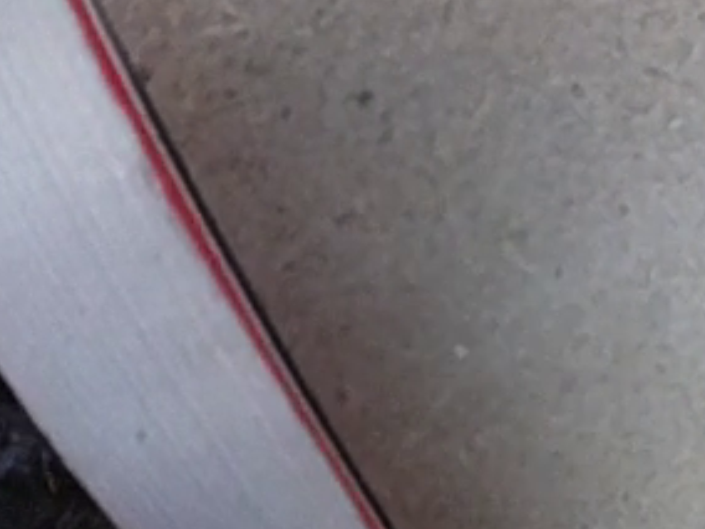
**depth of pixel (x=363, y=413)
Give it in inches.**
3.1 in

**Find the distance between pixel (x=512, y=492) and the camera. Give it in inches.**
3.3 in

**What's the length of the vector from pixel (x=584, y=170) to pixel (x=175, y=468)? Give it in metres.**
0.045 m

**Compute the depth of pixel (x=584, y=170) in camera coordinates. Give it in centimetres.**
7.6 cm

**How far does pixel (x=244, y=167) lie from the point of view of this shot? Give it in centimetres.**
7.2 cm

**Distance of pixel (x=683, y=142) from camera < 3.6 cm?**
No

